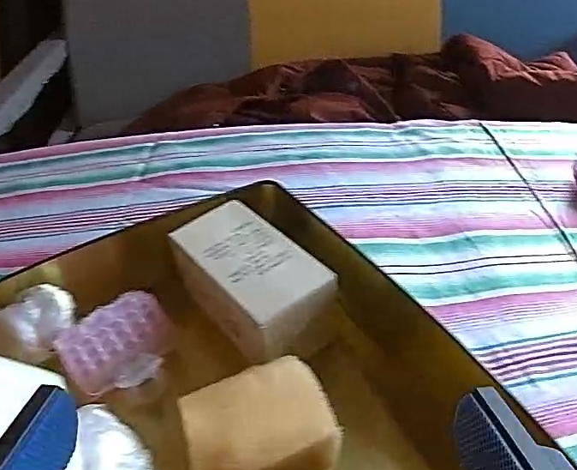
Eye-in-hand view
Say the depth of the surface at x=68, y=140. Approximately 101.6 centimetres.
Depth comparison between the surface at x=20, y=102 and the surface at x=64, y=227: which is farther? The more distant is the surface at x=20, y=102.
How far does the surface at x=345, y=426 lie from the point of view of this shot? 26.3 centimetres.
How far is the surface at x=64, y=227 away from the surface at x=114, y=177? About 7.9 centimetres, straight-line.
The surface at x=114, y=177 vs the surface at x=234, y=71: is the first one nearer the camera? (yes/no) Yes.
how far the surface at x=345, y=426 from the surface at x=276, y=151 Looks like 29.4 centimetres.
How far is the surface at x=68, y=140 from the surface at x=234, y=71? 37.4 centimetres
